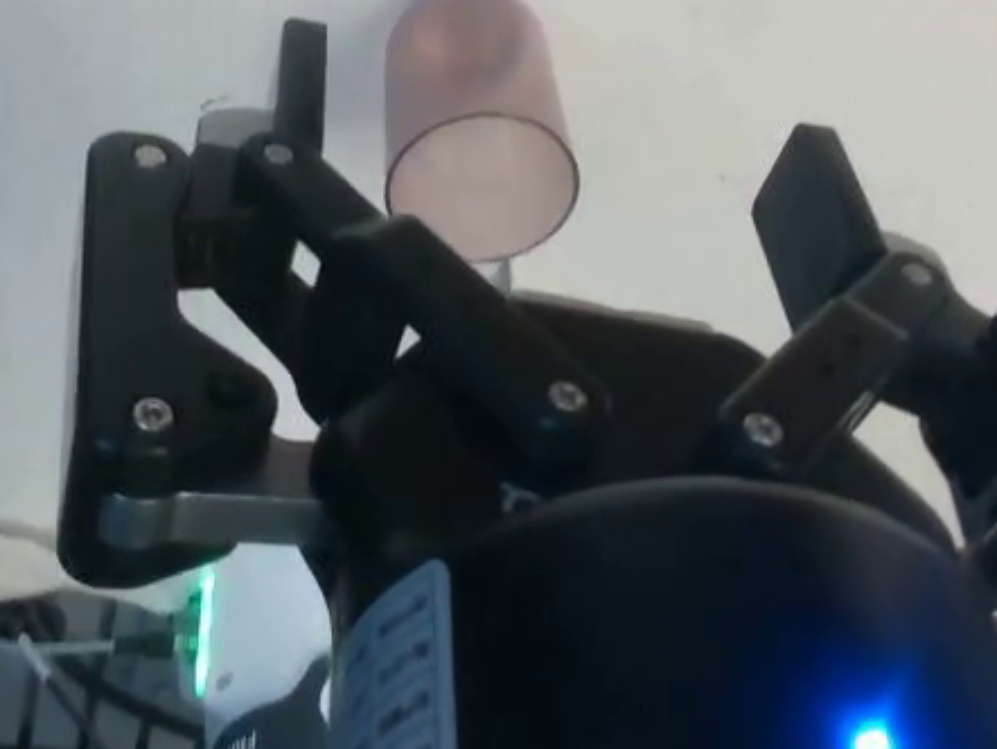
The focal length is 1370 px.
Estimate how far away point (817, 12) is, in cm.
53.9
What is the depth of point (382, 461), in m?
0.138
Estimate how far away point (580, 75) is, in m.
0.559
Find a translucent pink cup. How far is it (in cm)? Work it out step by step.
Pixel: (477, 127)
Endpoints: (386, 128), (564, 122)
Size in the image = √((564 - 386)² + (128 - 122)²) = 178 px
True size ≈ 6.2 cm
Distance = focal length · true size / size in the image = 1370 · 6.2 / 178 = 47.7 cm
